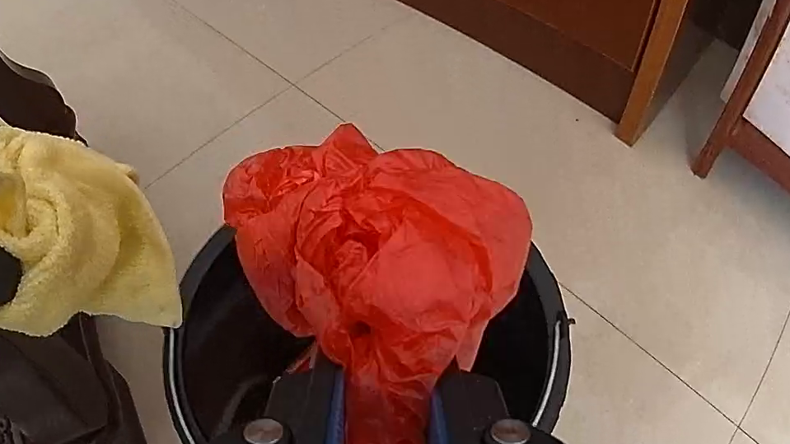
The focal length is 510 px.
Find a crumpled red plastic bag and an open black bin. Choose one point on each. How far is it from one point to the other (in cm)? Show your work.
Crumpled red plastic bag: pixel (376, 237), depth ≈ 10.0 cm
Open black bin: pixel (549, 293), depth ≈ 28.8 cm
Difference across the image ≈ 11.2 cm
Depth difference = 28.8 − 10.0 = 18.8 cm
Straight-line distance = √(difference across the image² + depth difference²) = √(11.2² + 18.8²) = 21.9 cm
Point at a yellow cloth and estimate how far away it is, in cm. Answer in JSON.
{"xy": [69, 227], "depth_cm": 12.3}
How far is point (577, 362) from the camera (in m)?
0.49
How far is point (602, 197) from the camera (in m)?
0.61
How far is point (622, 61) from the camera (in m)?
0.59
